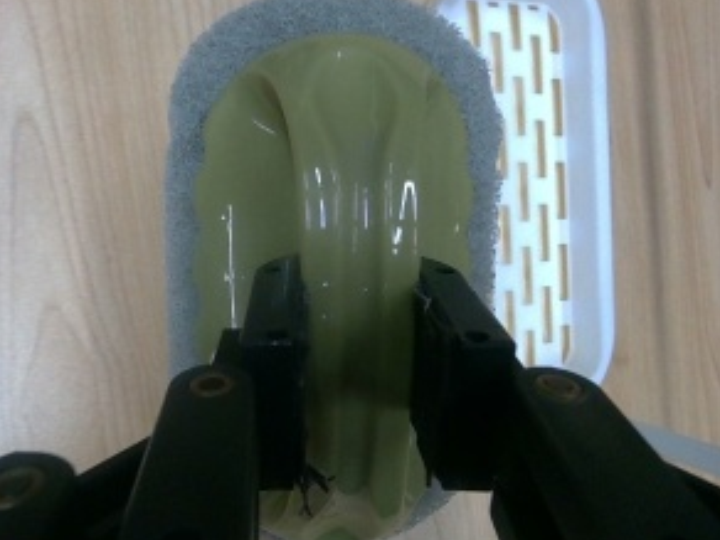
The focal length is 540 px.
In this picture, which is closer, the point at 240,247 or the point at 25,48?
the point at 240,247

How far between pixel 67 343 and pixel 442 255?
121mm

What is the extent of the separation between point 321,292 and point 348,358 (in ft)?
0.040

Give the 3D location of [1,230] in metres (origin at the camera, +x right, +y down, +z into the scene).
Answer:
(-0.109, -0.012, 0.151)

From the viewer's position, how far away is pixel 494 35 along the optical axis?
209 mm

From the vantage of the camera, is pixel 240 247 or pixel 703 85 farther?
pixel 703 85

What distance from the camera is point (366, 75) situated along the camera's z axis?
0.093m

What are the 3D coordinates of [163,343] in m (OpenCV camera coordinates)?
(-0.065, 0.024, 0.171)

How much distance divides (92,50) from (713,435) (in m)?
0.313

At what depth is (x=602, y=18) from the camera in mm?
241

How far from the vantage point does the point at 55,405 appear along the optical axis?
0.158 metres

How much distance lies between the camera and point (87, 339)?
161 millimetres

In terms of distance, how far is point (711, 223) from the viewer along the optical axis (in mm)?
269

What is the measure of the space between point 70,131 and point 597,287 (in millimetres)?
195

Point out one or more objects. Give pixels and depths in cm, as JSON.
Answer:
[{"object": "white rack", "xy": [568, 168], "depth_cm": 22.0}]

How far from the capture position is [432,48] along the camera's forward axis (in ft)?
0.402

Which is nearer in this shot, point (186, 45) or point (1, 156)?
point (1, 156)

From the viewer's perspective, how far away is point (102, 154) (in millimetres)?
162
